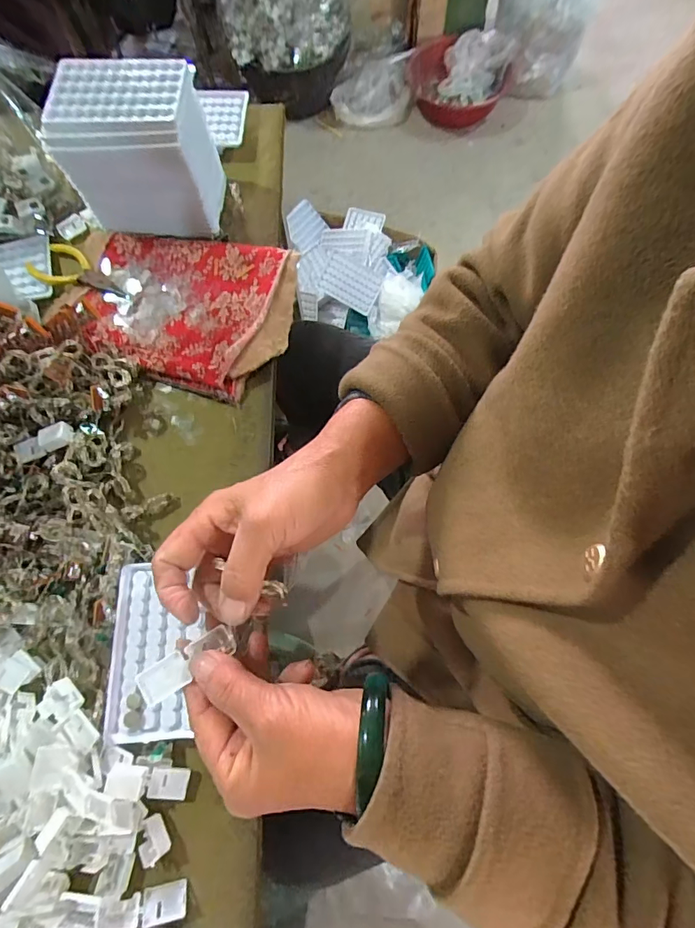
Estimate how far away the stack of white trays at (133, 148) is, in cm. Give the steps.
Edge pixels: (45, 148), (216, 148)
Physical size ≈ 17.4 cm
Size in pixels = 216 - 45 = 171 px
Focal length ≈ 440 px
Depth = focal length · physical size / size in pixels = 440 · 17.4 / 171 = 44.8 cm
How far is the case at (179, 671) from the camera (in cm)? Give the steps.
Edge pixels: (140, 696), (233, 632)
Physical size ≈ 6.5 cm
Size in pixels = √((233 - 140)² + (696 - 632)²) = 113 px
Depth = focal length · physical size / size in pixels = 440 · 6.5 / 113 = 25.3 cm
